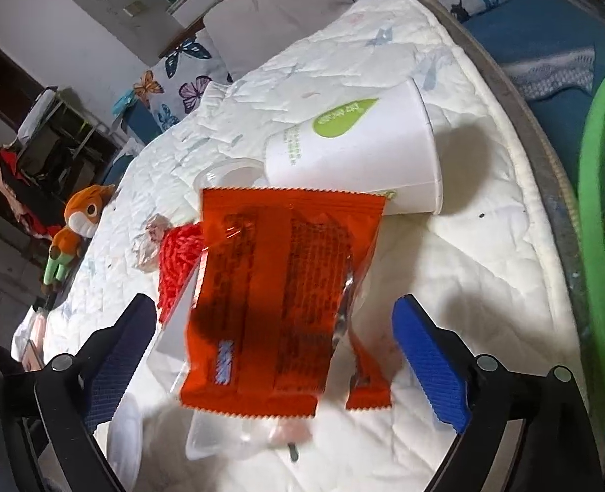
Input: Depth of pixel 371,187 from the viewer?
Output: 13.8 centimeters
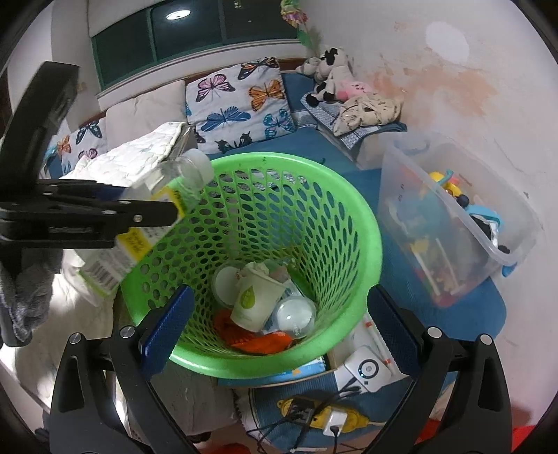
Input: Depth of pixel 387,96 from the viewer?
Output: 76.3 centimeters
